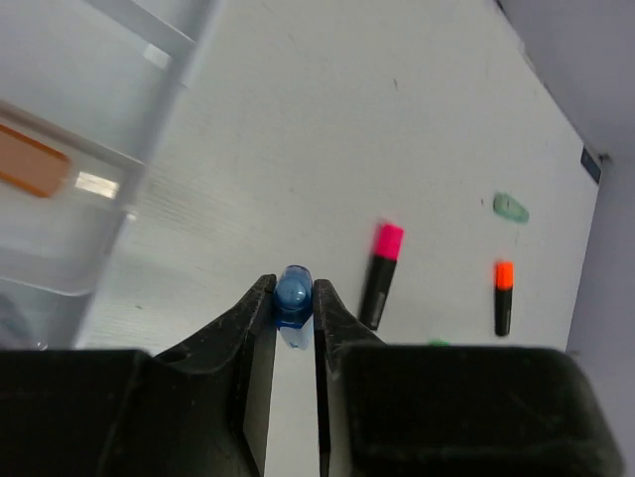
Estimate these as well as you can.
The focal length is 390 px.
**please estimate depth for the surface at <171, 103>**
229 mm

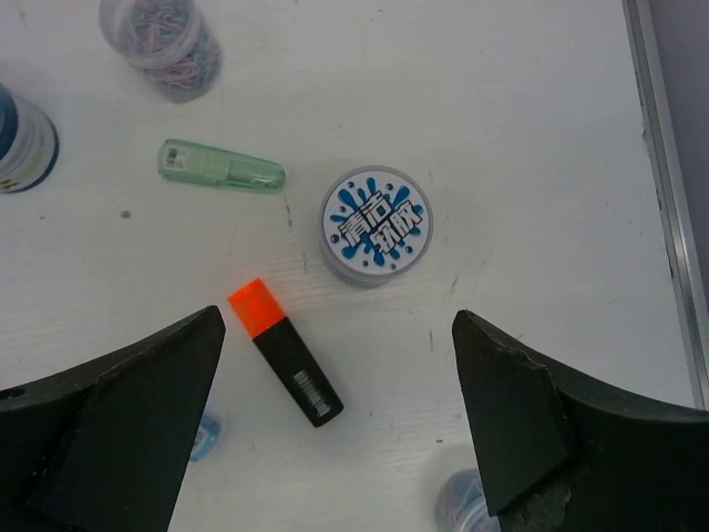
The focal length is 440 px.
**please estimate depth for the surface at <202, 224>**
300 mm

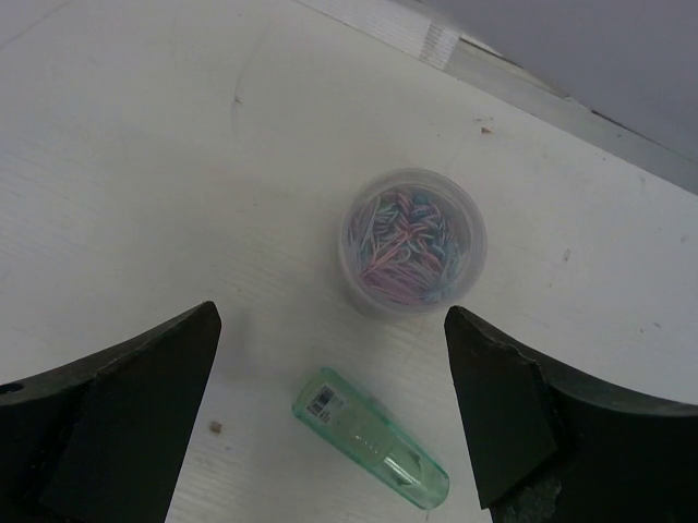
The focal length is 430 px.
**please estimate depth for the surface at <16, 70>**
205 mm

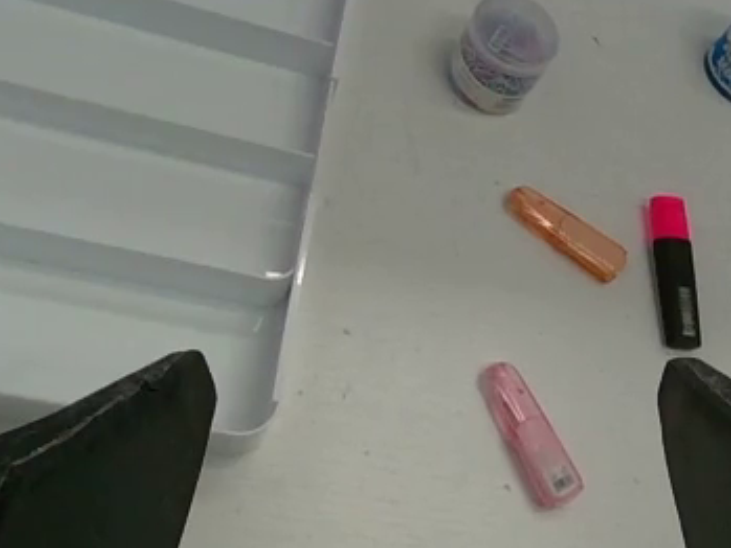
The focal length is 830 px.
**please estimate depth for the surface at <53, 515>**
99 mm

